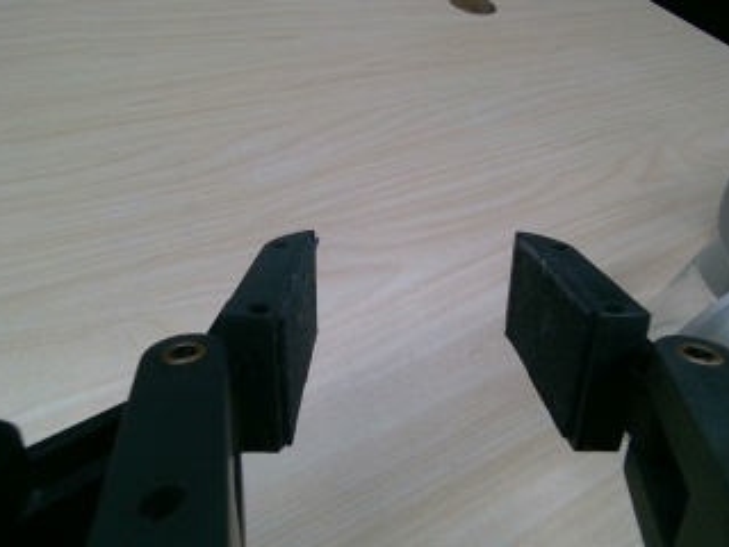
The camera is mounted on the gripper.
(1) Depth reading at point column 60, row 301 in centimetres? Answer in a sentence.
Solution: It's roughly 22.3 cm from the lens.
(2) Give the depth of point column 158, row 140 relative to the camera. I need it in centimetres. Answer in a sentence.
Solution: It's roughly 30.1 cm from the lens.
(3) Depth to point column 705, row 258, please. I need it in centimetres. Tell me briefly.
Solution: Approximately 18.2 cm.
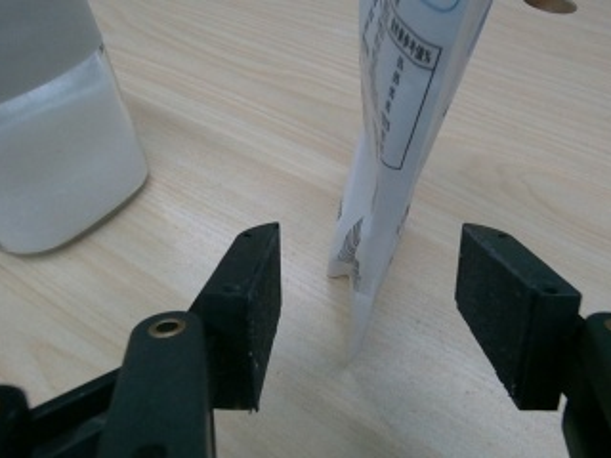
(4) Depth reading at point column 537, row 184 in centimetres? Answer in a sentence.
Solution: It's roughly 20.9 cm from the lens.
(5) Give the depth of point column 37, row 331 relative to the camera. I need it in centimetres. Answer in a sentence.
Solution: It's roughly 15.7 cm from the lens.
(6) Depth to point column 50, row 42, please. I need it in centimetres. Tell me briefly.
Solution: Approximately 13.4 cm.
